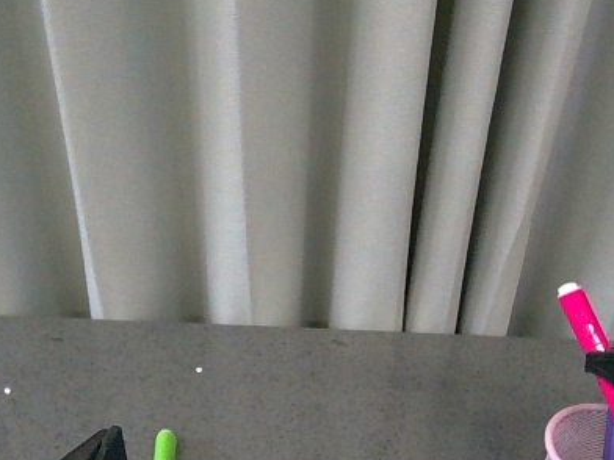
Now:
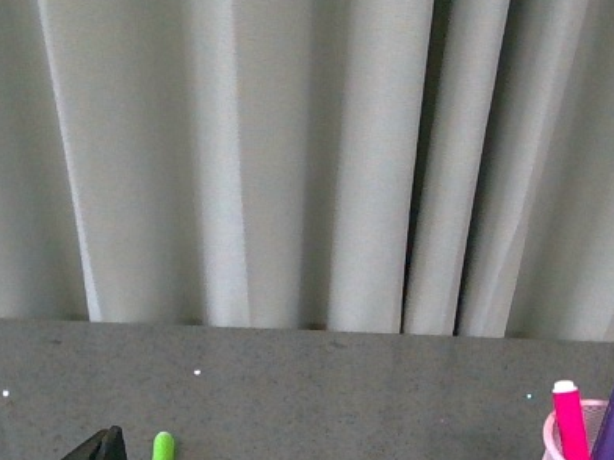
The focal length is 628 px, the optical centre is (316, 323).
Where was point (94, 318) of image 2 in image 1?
[96, 315]
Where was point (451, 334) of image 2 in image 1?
[454, 332]
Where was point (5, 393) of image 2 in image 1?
[7, 390]
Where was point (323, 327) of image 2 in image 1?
[325, 325]
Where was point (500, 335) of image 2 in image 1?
[502, 333]
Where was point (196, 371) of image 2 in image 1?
[198, 369]
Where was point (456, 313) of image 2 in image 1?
[458, 311]
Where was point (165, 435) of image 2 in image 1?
[167, 433]
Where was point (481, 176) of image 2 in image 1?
[484, 174]
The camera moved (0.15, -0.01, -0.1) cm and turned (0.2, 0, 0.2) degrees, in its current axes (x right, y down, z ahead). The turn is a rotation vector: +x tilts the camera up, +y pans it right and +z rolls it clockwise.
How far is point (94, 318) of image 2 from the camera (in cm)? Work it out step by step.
In image 1: (96, 315)
Lens distortion: small
Without the rotation = (96, 315) rotated by (-0.2, 0, -0.2) degrees = (96, 318)
Shift in x = 96 - 94 = 2 px, too small to triangulate
Depth ~ 66.1 cm
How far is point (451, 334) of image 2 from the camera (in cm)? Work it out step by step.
In image 1: (454, 332)
Lens distortion: small
Without the rotation = (454, 332) rotated by (-0.2, 0, -0.2) degrees = (454, 334)
Shift in x = 454 - 451 = 3 px, too small to triangulate
Depth ~ 67.7 cm
